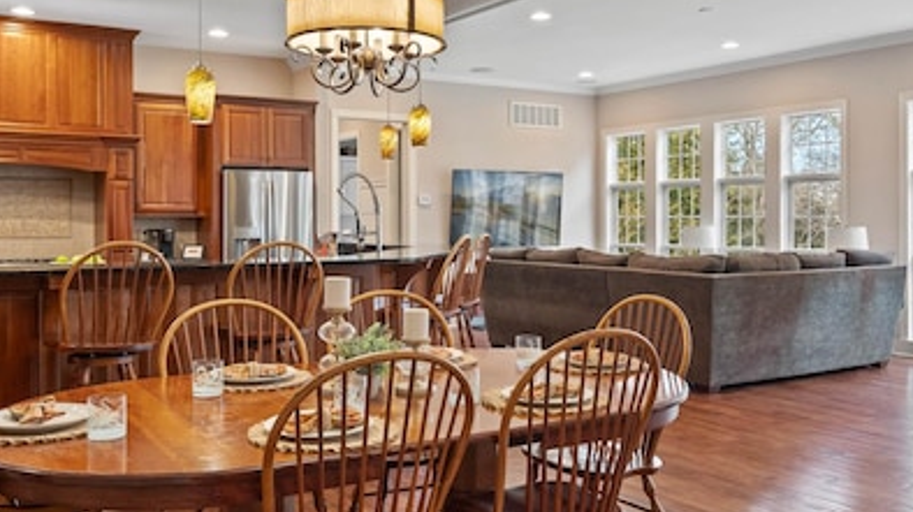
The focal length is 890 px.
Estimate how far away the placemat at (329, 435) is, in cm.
209.2
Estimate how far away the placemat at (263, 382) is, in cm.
272.8
